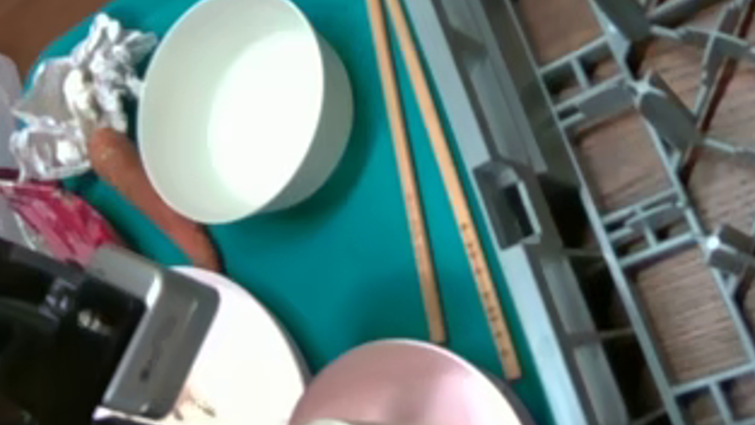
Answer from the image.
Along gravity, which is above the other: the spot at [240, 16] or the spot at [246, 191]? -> The spot at [240, 16]
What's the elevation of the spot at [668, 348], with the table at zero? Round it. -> 0 cm
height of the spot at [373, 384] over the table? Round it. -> 4 cm
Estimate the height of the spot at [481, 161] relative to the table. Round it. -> 9 cm
